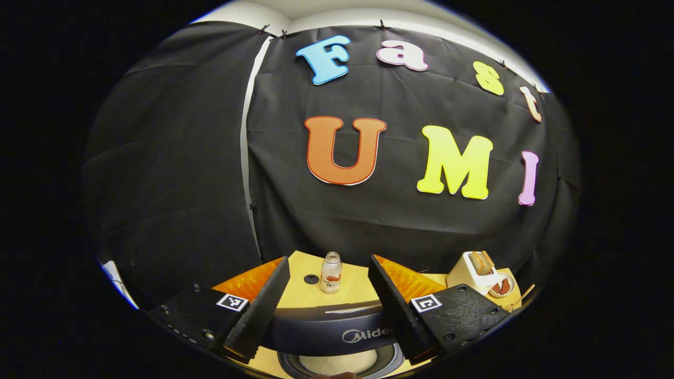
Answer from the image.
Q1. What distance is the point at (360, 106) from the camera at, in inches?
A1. Around 21.2 in.

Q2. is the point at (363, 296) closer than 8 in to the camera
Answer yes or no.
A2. no

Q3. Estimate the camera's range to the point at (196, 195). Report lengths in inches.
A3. About 18.9 in.

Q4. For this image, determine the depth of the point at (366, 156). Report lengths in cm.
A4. I'd say 57.1 cm.

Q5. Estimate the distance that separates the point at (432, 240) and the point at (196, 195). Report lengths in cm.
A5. ~95.4 cm

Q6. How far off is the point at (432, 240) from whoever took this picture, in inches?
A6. Estimated at 22.8 in.

